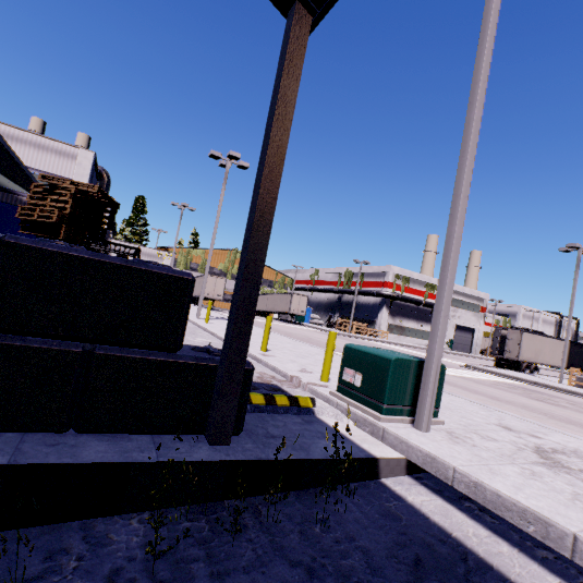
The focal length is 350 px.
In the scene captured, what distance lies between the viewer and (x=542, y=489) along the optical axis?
13.8 feet

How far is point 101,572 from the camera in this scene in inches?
104

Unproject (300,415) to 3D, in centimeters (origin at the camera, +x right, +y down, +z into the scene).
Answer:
(14, 215, 602)

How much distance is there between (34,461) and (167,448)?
1.22 meters

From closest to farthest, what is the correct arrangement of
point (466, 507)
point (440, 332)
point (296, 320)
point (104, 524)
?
point (104, 524)
point (466, 507)
point (440, 332)
point (296, 320)

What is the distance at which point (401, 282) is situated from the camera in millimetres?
53684

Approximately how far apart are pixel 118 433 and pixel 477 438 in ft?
18.1

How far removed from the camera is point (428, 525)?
392cm

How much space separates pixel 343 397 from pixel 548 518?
11.5 feet

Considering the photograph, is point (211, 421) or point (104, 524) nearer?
point (104, 524)

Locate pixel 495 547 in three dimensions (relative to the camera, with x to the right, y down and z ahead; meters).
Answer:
(2.11, 2.67, 3.71)

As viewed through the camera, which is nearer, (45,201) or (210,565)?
(210,565)

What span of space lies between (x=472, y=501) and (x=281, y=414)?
9.43 feet

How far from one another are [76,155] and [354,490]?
92.4 feet

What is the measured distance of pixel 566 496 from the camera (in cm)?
415

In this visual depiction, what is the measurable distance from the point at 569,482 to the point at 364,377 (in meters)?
2.99

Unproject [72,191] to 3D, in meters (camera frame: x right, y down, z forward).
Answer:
(-7.10, -3.23, 11.01)

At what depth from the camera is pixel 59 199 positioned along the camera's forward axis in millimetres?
11213

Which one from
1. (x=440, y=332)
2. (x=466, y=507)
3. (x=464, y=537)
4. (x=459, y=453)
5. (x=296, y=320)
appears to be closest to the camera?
(x=464, y=537)

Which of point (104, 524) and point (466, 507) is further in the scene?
point (466, 507)

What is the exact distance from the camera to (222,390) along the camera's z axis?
413 centimetres

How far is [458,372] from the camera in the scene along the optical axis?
21.7m

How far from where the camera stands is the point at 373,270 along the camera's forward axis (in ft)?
183
